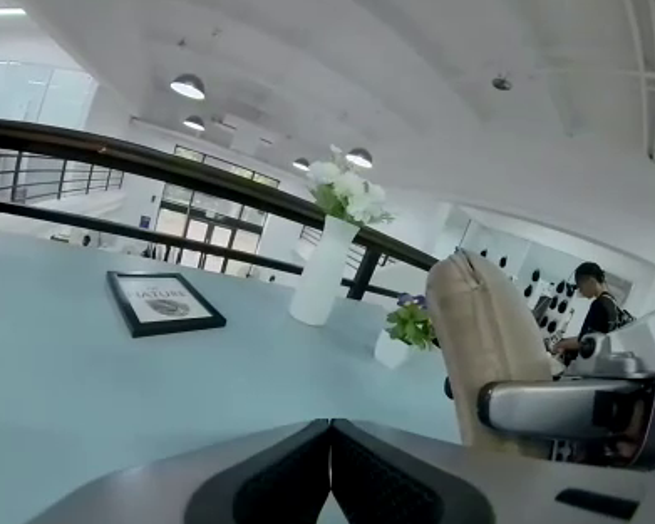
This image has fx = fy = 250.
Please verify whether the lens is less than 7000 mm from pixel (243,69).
yes
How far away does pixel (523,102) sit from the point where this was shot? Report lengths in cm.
Looks like 250.3 cm.
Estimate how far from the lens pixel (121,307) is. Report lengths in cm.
It's about 31.3 cm away.
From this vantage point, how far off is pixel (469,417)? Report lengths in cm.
Estimated at 11.4 cm.
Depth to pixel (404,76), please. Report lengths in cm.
Close to 315.2 cm.
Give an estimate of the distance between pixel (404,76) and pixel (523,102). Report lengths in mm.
Just about 1610 mm.
